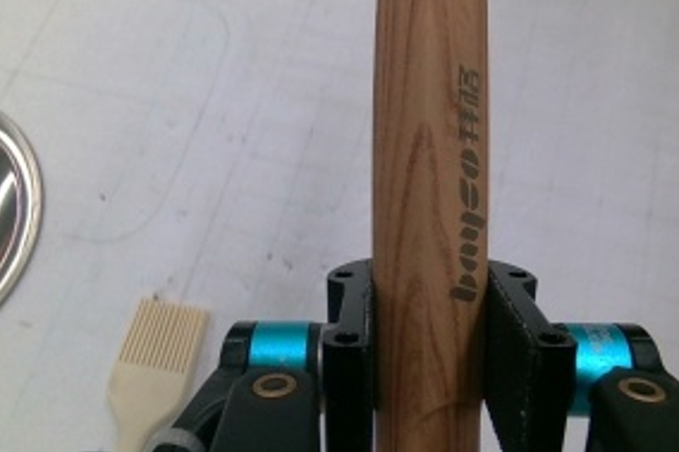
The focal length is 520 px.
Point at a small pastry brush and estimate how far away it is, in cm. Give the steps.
Location: (158, 357)
Edges: (113, 368), (184, 391)
Span in pixels = √((184 - 113)² + (391 - 368)²) = 75 px
Actual span ≈ 3.1 cm
Depth = focal length × actual span / span in pixels = 520 × 3.1 / 75 = 21.5 cm
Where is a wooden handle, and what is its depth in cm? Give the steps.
Location: (429, 163)
Edges: (374, 236), (486, 236)
Span in pixels = 486 - 374 = 112 px
Actual span ≈ 1.8 cm
Depth = focal length × actual span / span in pixels = 520 × 1.8 / 112 = 8.4 cm
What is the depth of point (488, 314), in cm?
8.9
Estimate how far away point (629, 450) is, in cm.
6.0
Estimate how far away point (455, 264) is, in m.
0.084
